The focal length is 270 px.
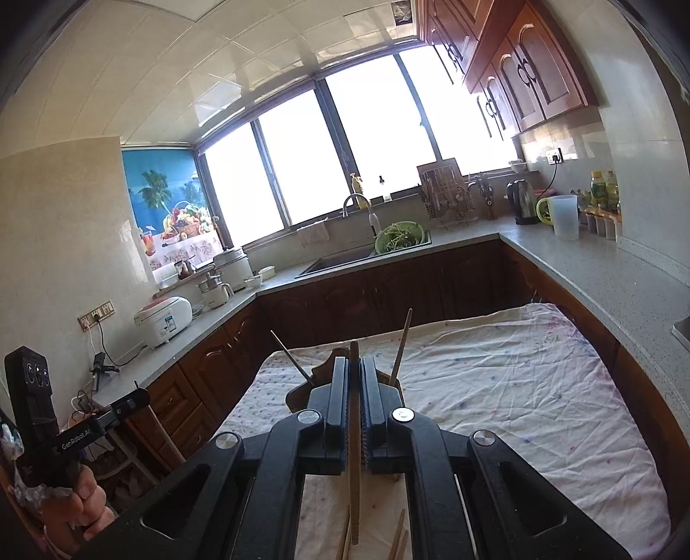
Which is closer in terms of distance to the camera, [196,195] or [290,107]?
[290,107]

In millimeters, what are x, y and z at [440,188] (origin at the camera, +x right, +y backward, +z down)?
(537, -1435, -642)

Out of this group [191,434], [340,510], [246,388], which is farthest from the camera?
[246,388]

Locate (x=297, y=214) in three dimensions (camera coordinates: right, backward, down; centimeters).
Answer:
(-44.8, -213.5, -68.5)

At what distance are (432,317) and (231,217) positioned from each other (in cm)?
200.3

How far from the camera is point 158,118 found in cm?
122.1

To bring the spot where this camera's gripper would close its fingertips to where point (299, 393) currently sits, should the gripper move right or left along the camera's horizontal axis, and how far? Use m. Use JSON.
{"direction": "left", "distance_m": 0.073}

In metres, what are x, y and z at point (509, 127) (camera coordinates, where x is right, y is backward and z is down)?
(0.853, -1.019, -0.901)

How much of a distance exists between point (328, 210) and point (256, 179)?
736 millimetres

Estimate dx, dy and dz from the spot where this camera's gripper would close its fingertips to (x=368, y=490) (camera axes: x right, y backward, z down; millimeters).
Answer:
(23, -166, 234)

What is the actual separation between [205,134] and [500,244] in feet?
8.624

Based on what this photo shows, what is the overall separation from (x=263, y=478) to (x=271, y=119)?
2.479 m

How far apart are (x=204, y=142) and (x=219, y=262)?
134.1 cm

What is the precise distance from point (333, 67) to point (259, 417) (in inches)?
90.79

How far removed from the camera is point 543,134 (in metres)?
1.041

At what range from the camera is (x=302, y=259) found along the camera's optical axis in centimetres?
202.8

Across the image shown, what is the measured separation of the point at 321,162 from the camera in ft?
6.273

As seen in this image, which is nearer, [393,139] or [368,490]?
[368,490]

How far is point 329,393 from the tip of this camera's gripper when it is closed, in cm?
3.6

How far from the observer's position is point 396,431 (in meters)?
0.073

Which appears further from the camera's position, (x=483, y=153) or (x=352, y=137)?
(x=352, y=137)

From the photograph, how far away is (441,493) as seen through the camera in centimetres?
4.5

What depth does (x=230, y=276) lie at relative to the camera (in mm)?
1767

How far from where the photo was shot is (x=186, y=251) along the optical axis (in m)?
1.843

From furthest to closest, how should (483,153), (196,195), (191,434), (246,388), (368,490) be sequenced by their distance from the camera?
(196,195), (483,153), (246,388), (191,434), (368,490)

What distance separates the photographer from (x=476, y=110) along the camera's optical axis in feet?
4.407

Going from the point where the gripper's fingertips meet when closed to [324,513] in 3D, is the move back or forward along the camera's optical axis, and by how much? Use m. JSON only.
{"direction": "forward", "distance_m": 0.143}
